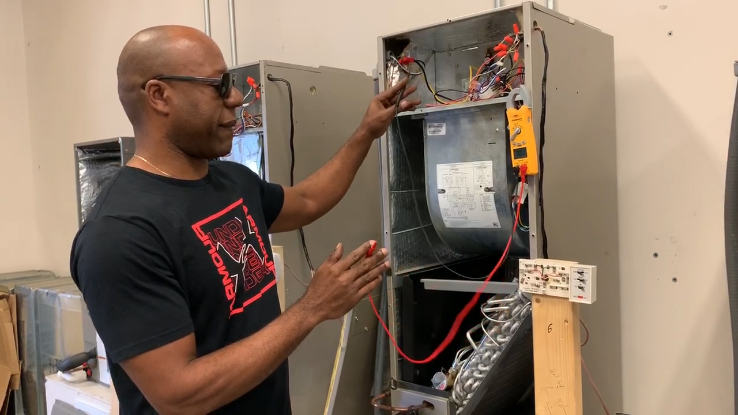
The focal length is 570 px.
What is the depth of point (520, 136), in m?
1.084
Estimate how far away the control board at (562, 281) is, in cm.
100.3
